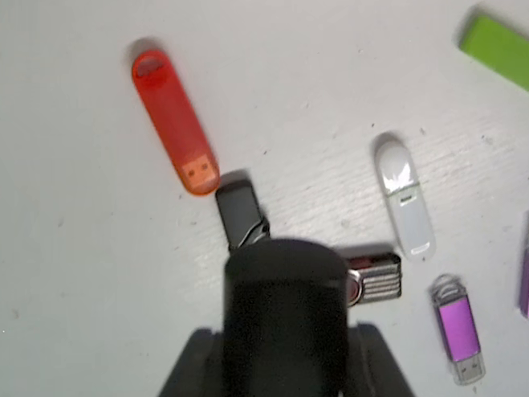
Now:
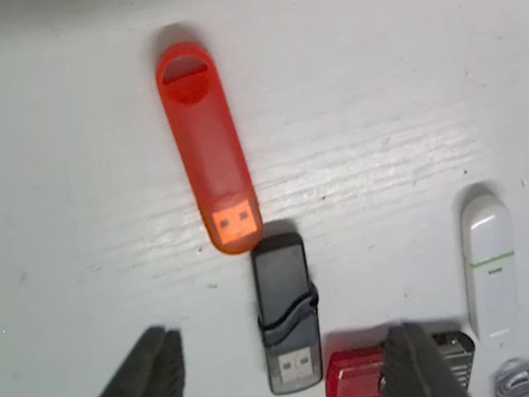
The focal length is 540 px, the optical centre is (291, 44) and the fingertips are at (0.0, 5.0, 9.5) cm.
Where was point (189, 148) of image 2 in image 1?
[160, 122]
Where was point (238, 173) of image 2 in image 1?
[196, 137]
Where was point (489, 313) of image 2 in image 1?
[408, 233]
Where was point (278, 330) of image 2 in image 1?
[241, 251]
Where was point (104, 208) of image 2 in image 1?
[109, 170]
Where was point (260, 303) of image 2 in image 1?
[227, 233]
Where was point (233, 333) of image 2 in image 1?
[212, 258]
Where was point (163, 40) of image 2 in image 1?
[135, 50]
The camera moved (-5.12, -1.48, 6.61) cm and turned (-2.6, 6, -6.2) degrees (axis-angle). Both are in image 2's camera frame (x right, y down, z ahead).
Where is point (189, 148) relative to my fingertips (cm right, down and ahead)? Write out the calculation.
In image 1: (160, 122)
Lens distortion: small
With the camera's turn undone = (160, 122) rotated by (2.6, -6, 6.2) degrees = (93, 81)
Parallax in x = 93 - 189 = -96 px
Pixels from centre = 93 - 291 = -198 px
Depth = (focal length · move right - pixels from centre · move ahead) / parallax = (540 · (-5.12) - (-198) · 6.61) / (-96) = (-2764.8 - (-1308.78)) / (-96) = -1456.02 / (-96) = 15.2 cm
Right of the camera ≈ -2.8 cm
Down from the camera ≈ 2.7 cm
Offset = (right, down, depth) - fingertips = (-2.8, 2.7, 15.2) - (0.0, 5.0, 9.5) = (-2.8, -2.3, 5.7) cm
Would the fingertips close on that exact spot? no
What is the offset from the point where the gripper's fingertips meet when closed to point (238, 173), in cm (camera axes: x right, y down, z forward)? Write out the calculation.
In image 1: (196, 137)
Lens distortion: small
With the camera's turn undone = (196, 137) rotated by (2.6, -6, 6.2) degrees = (129, 100)
Parallax in x = 129 - 238 = -109 px
Pixels from centre = 129 - 291 = -162 px
Depth = (focal length · move right - pixels from centre · move ahead) / parallax = (540 · (-5.12) - (-162) · 6.61) / (-109) = (-2764.8 - (-1070.82)) / (-109) = -1693.98 / (-109) = 15.5 cm
Right of the camera ≈ -1.5 cm
Down from the camera ≈ 3.5 cm
Offset = (right, down, depth) - fingertips = (-1.5, 3.5, 15.5) - (0.0, 5.0, 9.5) = (-1.5, -1.5, 6.0) cm
Would the fingertips close on that exact spot? no
